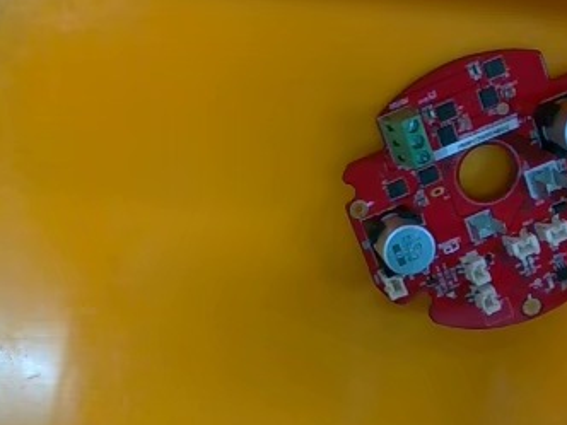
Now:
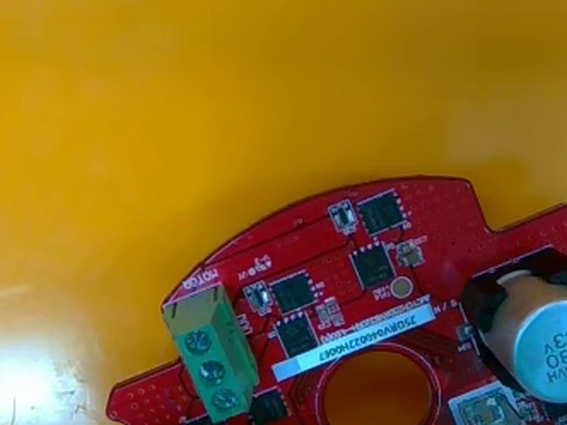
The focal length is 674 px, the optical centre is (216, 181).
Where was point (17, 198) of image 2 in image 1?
[96, 260]
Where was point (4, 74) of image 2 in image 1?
[98, 198]
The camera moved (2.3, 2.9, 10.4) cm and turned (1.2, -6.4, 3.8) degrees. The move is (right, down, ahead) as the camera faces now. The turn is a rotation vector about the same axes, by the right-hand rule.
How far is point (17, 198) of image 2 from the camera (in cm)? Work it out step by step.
In image 1: (96, 260)
Lens distortion: small
Corrected for the turn = (96, 260) rotated by (-1.2, 6.4, -3.8) degrees = (178, 278)
Parallax in x = 178 - 17 = 161 px
Pixels from centre = 178 - 216 = -38 px
Depth = (focal length · move right - pixels from centre · move ahead) / parallax = (674 · 2.3 - (-38) · 10.4) / 161 = (1550.2 - (-395.2)) / 161 = 1945.4 / 161 = 12.1 cm
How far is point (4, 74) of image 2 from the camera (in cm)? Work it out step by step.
In image 1: (98, 198)
Lens distortion: small
Corrected for the turn = (98, 198) rotated by (-1.2, 6.4, -3.8) degrees = (176, 217)
Parallax in x = 176 - 4 = 172 px
Pixels from centre = 176 - 216 = -40 px
Depth = (focal length · move right - pixels from centre · move ahead) / parallax = (674 · 2.3 - (-40) · 10.4) / 172 = (1550.2 - (-416)) / 172 = 1966.2 / 172 = 11.4 cm
